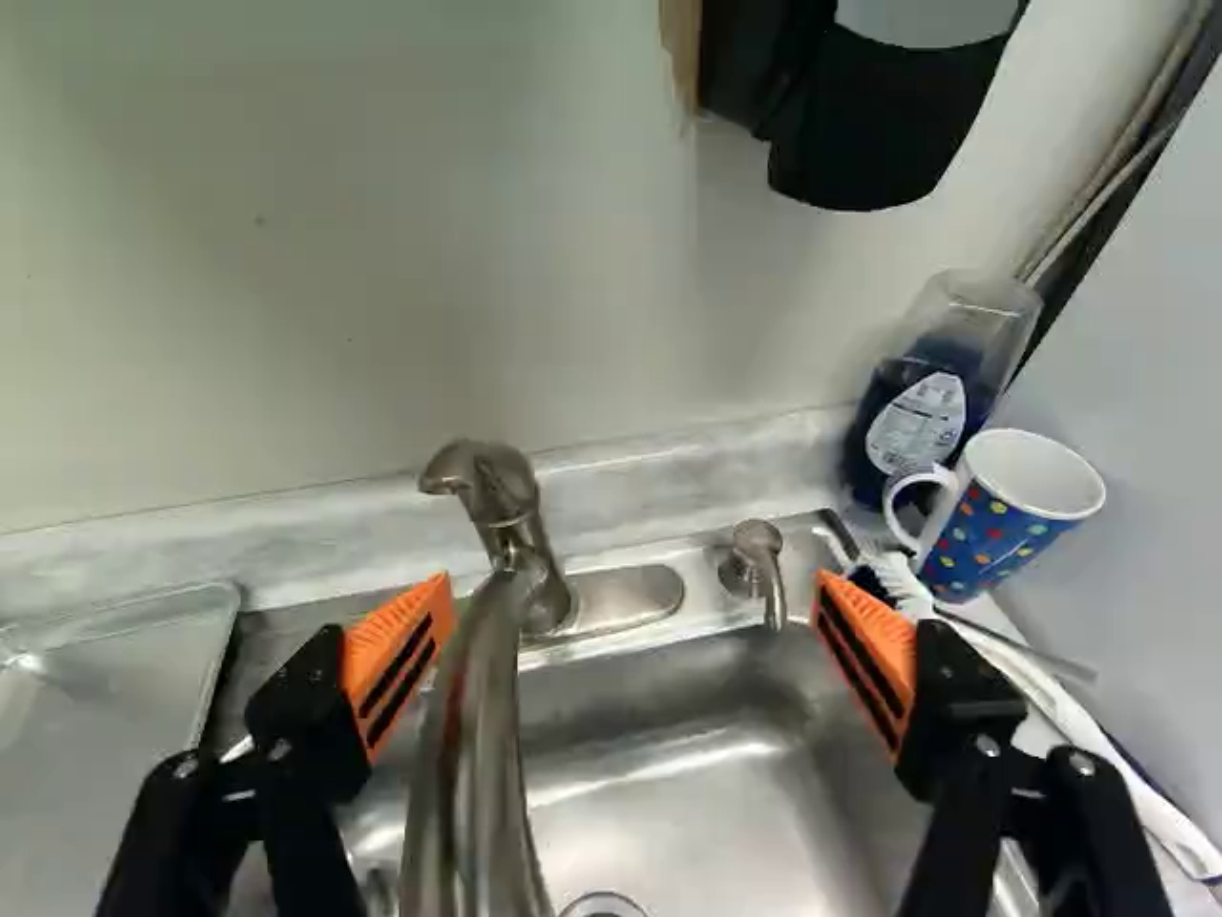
Which side of the faucet, left or right from the camera's view, is nearer to the blue dotted cup for a hand to reach in? -> right
Should the photographer's focus distance for the blue dotted cup be set nearer or farther compared with that for the faucet? -> farther
In the camera image, the faucet is absent from which side of the blue dotted cup: right or left? -> right
In a nearest-first ordering of the blue dotted cup and the faucet by distance from the camera, would placing the faucet second be correct or wrong? -> wrong
